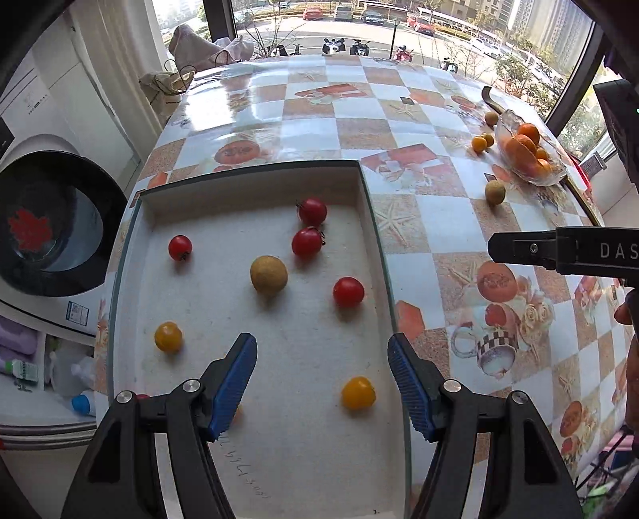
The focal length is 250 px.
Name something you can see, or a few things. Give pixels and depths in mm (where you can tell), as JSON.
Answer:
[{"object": "shallow tray", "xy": [255, 179], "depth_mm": 199}, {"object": "round brown fruit", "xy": [268, 276], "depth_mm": 161}, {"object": "washing machine", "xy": [52, 223]}]

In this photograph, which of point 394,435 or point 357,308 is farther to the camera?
point 357,308

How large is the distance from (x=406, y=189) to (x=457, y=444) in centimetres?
22.3

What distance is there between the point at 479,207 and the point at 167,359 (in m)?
0.327

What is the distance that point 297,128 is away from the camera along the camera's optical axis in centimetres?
25.7

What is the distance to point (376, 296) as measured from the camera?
17.6cm

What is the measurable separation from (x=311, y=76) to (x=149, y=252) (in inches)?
14.27

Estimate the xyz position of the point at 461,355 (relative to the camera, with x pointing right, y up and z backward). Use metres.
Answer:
(0.111, -0.066, -0.165)

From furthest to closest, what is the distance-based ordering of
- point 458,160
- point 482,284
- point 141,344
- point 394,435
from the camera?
point 458,160
point 482,284
point 141,344
point 394,435

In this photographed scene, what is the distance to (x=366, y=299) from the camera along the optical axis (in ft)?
0.592

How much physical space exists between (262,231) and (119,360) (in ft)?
0.543

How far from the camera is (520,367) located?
0.157 metres

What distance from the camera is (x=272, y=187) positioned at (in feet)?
0.679

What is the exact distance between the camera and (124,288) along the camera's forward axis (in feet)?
0.520

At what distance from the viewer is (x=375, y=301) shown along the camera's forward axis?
179 millimetres

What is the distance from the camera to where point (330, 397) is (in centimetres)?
15.3

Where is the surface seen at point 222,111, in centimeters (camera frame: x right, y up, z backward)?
(-14.5, 23.4, -28.1)

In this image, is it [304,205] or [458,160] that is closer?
[304,205]
